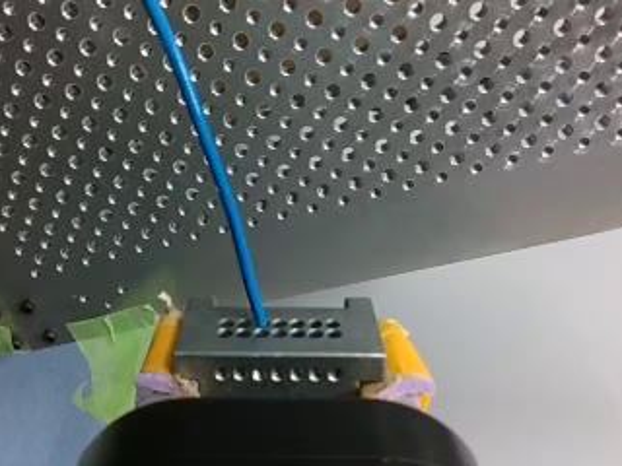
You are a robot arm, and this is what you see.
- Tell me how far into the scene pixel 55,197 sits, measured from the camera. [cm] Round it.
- 36 centimeters
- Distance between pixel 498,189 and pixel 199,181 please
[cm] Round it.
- 18 centimeters
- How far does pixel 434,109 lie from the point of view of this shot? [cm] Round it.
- 34 centimeters
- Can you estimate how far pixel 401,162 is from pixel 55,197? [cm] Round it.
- 22 centimeters
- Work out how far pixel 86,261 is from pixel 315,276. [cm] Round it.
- 16 centimeters
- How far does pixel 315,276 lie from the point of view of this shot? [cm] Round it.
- 40 centimeters
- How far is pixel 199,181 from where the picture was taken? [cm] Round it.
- 36 centimeters
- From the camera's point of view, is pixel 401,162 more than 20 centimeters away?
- Yep
